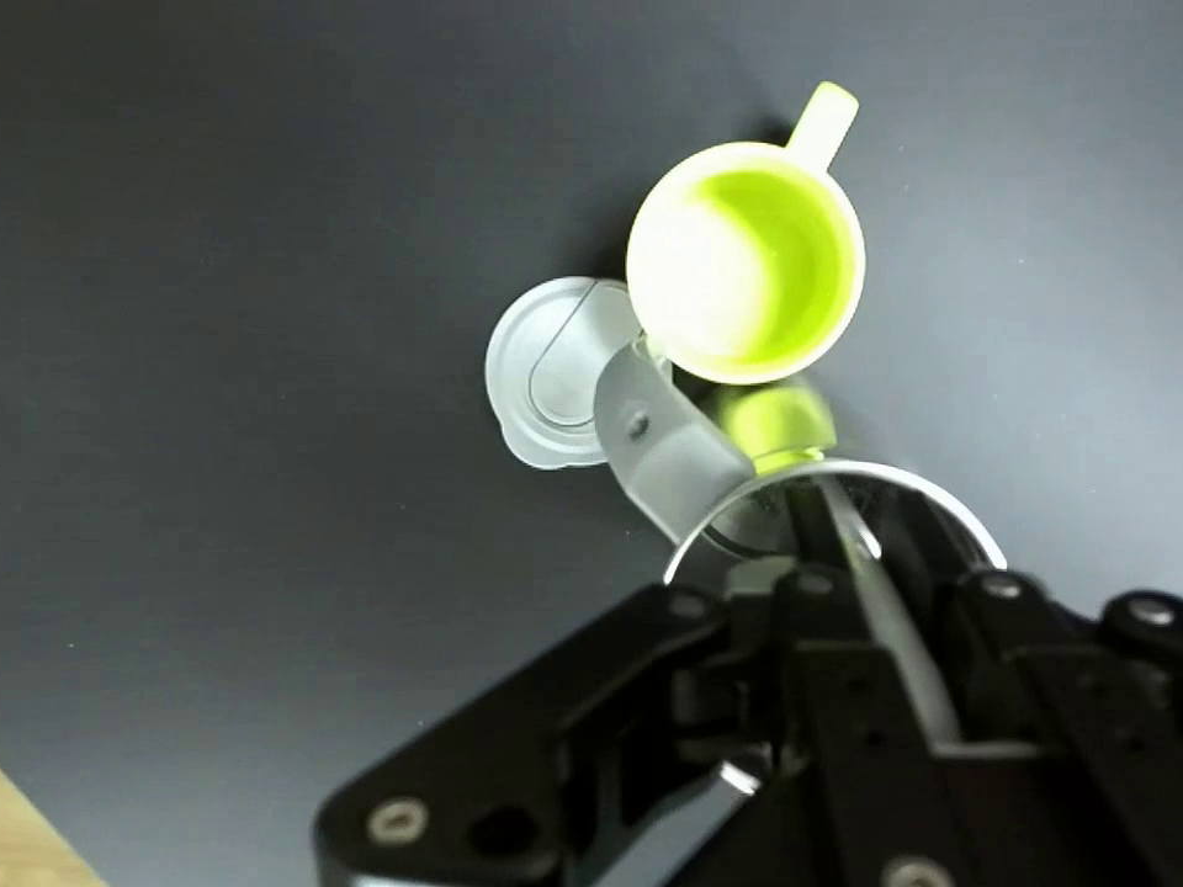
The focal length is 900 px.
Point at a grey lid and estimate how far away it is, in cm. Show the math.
Position in the image: (562, 371)
Edge pixels: (530, 465), (580, 276)
Size in pixels = √((580 - 530)² + (465 - 276)²) = 196 px
Real size ≈ 9.1 cm
Distance from the camera = focal length × real size / size in pixels = 900 × 9.1 / 196 = 41.8 cm
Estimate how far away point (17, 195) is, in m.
0.419
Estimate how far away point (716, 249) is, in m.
0.405
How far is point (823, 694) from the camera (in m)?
0.096
